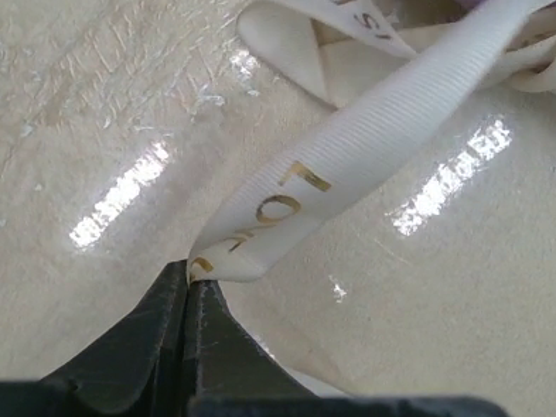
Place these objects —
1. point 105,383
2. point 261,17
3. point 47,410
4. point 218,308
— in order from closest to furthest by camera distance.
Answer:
point 47,410, point 105,383, point 218,308, point 261,17

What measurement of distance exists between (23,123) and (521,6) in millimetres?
162

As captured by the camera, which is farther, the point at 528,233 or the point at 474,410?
the point at 528,233

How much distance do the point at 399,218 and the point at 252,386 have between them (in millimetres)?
134

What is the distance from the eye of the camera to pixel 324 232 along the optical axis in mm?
199

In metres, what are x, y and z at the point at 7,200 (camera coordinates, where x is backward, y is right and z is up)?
(-0.197, -0.101, 0.003)

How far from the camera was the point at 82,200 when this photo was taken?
0.197 meters

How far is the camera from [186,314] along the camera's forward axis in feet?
0.348

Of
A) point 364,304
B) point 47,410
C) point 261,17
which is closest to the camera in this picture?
point 47,410

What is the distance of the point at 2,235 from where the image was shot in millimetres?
199

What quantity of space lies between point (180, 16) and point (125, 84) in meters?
0.031

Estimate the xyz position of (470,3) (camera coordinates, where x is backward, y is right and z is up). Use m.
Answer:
(-0.161, 0.055, 0.059)

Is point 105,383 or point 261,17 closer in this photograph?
point 105,383

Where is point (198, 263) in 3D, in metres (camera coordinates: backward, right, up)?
(-0.132, -0.019, -0.013)

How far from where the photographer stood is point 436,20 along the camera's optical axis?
0.187 m

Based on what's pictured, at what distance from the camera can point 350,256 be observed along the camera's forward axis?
7.91 inches

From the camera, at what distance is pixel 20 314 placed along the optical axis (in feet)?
0.671

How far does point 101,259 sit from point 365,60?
118mm

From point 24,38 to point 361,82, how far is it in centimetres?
11.9

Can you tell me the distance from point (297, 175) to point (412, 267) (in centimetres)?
10.1

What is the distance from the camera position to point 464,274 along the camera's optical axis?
203mm

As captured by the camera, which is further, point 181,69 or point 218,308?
point 181,69

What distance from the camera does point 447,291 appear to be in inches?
8.03
